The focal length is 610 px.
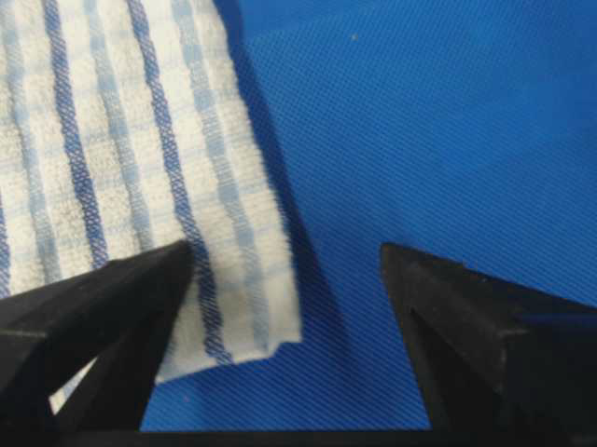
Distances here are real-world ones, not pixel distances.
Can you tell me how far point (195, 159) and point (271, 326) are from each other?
43 millimetres

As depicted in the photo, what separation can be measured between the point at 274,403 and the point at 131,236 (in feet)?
0.180

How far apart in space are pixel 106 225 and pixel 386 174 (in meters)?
0.073

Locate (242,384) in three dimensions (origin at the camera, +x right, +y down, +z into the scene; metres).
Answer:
(-0.013, 0.038, 0.153)

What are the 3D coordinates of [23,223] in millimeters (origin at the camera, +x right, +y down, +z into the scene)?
(-62, -2, 139)

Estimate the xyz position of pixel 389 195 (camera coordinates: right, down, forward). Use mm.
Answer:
(25, -10, 161)

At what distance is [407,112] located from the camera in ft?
0.540

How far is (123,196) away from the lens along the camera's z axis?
0.141m

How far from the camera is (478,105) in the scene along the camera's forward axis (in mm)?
165

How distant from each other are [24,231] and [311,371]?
7.6 centimetres

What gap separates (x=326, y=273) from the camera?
15.7 centimetres

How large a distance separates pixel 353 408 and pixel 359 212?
50mm

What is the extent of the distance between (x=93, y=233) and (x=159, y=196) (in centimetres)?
1.7

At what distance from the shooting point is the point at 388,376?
154 millimetres

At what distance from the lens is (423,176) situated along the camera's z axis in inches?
6.37

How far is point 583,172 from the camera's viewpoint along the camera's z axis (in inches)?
6.41

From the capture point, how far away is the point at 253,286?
14.2 centimetres

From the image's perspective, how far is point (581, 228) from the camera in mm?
160
